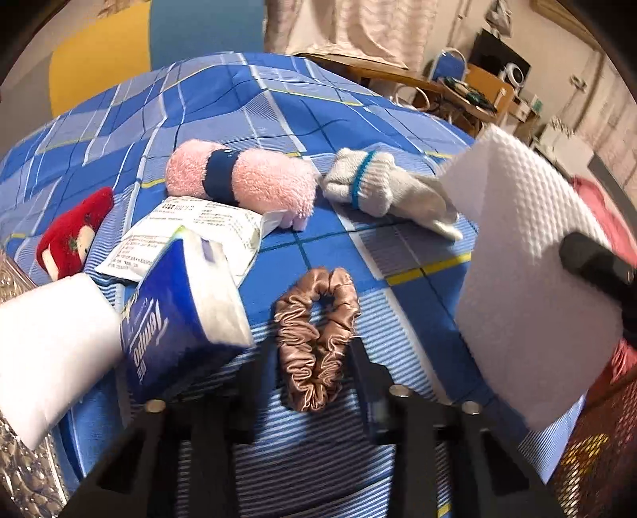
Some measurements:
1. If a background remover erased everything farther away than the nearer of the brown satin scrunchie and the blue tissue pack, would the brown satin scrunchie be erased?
yes
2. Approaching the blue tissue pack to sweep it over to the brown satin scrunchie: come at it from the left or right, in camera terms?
left
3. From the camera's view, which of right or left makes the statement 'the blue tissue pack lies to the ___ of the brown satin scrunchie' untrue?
right
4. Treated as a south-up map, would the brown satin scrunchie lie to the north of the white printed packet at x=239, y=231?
yes
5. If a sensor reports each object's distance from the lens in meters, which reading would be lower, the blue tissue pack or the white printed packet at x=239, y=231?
the blue tissue pack
